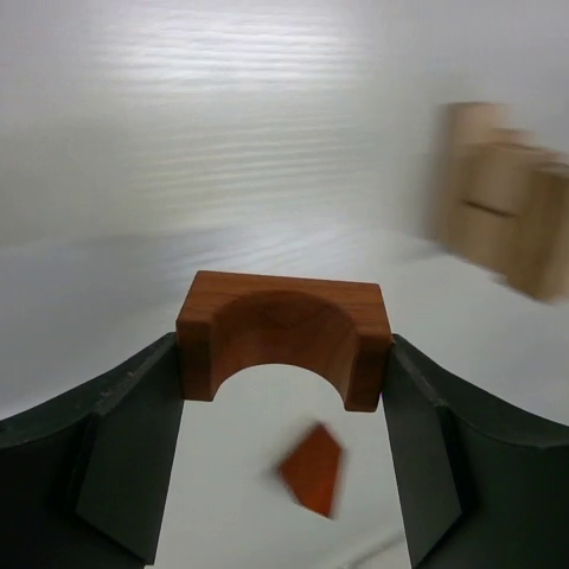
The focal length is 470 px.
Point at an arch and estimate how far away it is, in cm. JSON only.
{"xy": [240, 320], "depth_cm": 14.0}
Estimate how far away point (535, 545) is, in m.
0.057
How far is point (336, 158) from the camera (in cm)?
21.5
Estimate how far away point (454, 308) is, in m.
0.308
